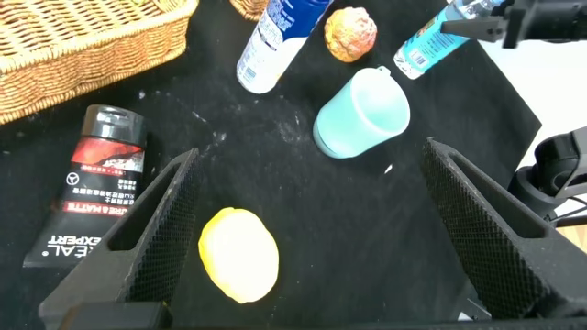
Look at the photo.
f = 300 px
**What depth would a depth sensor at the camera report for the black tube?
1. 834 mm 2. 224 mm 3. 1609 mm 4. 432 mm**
2

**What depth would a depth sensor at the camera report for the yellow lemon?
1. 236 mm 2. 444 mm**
1

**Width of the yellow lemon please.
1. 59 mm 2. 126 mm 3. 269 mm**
1

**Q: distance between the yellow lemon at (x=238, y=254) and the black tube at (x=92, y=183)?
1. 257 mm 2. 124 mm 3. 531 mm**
2

